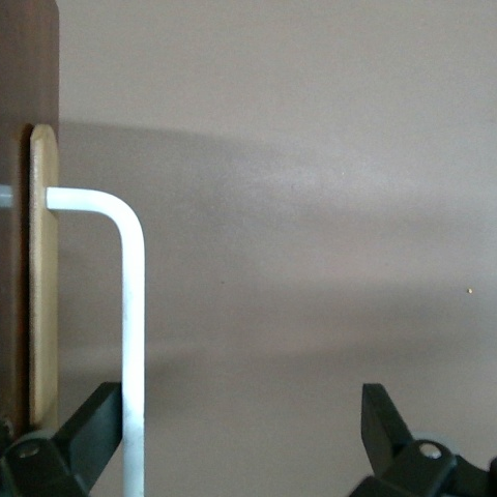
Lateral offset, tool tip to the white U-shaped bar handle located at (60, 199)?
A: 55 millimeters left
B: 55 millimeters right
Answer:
A
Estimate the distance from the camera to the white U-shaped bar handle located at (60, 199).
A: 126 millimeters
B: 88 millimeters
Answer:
A
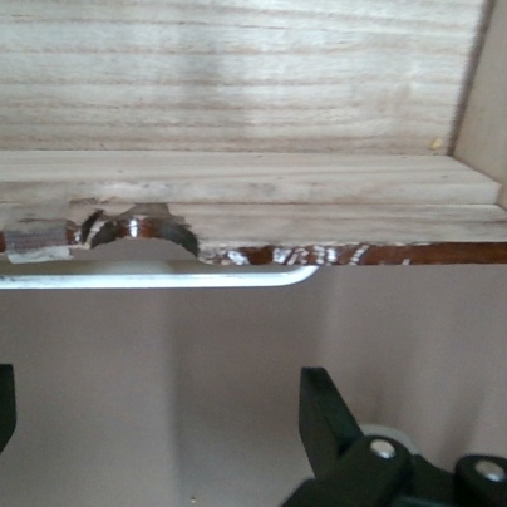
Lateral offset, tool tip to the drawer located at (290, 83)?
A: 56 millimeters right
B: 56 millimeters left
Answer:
A
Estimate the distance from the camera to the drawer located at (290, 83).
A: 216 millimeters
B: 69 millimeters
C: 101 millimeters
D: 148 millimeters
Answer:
A
